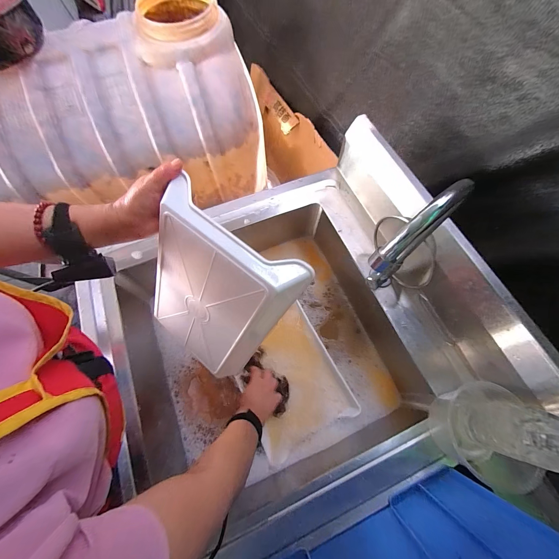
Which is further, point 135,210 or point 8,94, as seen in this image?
point 8,94

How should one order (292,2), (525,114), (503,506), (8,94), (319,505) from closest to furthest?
(503,506) < (319,505) < (525,114) < (8,94) < (292,2)

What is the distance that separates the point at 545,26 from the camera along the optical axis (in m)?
0.462

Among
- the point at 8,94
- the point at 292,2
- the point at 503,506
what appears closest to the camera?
the point at 503,506

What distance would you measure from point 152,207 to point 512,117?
733 mm

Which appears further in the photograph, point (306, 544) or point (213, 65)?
point (213, 65)

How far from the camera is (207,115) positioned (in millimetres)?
818

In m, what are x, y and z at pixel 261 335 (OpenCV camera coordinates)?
(-0.030, 0.093, 0.419)

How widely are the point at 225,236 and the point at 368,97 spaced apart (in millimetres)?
812

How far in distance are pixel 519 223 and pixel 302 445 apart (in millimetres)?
694

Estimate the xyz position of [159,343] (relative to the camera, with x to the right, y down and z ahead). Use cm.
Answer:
(-31.5, 16.9, 66.2)

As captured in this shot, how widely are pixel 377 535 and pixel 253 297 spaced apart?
0.380m

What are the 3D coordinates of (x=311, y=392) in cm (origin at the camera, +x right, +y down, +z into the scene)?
(8.0, 28.4, 63.2)

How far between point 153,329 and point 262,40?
4.689ft

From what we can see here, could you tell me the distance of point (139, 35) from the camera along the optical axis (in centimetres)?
76.6

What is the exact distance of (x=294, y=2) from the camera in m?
1.018

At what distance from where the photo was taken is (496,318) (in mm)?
396

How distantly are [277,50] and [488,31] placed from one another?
3.069ft

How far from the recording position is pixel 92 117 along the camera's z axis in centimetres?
76.6

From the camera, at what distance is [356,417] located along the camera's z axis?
1.917 ft

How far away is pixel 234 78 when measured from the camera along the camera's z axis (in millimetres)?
822

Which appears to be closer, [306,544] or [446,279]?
[306,544]

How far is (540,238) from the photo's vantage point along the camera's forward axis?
528 millimetres
